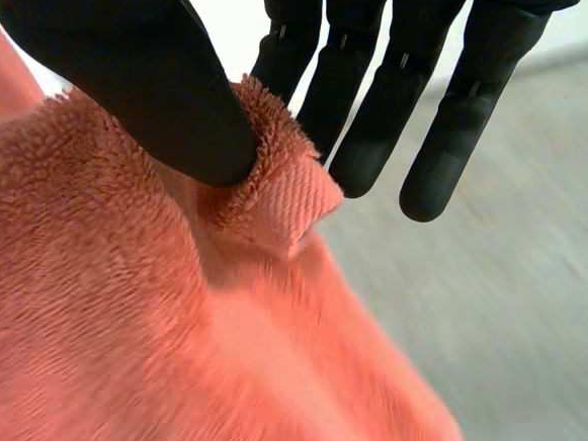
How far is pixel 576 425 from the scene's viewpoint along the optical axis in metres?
0.463

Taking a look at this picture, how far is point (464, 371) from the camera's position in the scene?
527mm

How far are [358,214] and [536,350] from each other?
33.3 centimetres

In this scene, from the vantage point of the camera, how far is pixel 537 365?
50.7 cm

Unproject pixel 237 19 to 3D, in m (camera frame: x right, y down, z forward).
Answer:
(-0.095, -0.338, 0.660)

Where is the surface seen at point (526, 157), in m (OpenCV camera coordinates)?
(0.406, -0.110, 0.681)

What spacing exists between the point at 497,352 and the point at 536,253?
0.167 m

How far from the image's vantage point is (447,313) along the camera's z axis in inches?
22.60

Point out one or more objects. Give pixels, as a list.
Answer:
- orange towel (134, 304)

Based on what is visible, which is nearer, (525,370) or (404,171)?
(525,370)

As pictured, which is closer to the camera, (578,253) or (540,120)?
(578,253)

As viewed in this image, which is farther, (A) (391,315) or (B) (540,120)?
(B) (540,120)

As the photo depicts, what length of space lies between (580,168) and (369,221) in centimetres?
35.5

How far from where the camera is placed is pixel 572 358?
0.500m

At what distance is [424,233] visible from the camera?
2.147ft

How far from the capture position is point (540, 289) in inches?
21.88

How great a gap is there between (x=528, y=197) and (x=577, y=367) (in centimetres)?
26.6

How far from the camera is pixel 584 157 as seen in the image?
0.650 meters
